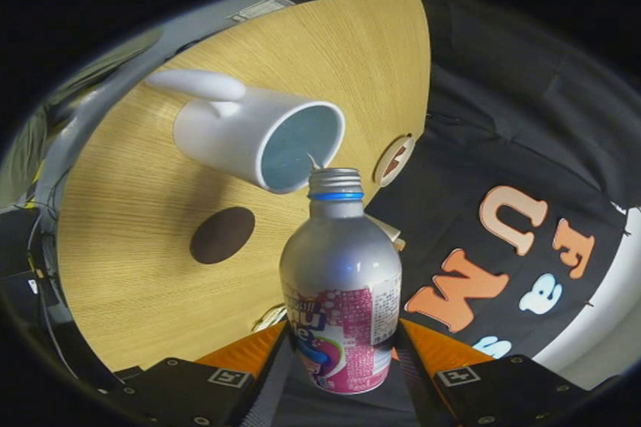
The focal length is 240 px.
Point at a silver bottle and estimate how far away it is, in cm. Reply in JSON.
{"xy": [340, 288], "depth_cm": 10.7}
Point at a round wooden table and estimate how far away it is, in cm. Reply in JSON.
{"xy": [144, 288], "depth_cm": 18.7}
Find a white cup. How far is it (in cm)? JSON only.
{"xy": [260, 135], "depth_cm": 12.3}
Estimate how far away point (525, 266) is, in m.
0.733
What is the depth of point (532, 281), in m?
0.724
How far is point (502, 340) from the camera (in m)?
0.737
